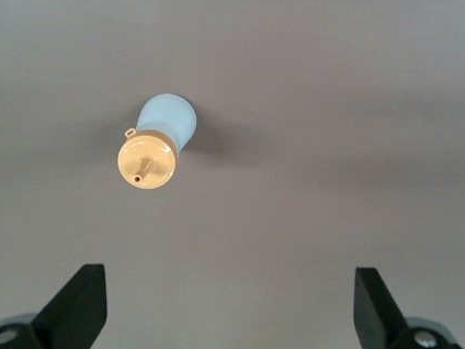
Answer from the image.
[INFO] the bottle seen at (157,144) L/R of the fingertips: left
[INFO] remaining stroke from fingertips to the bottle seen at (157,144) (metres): 0.228
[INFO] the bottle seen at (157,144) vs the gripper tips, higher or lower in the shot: higher
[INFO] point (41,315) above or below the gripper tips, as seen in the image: below
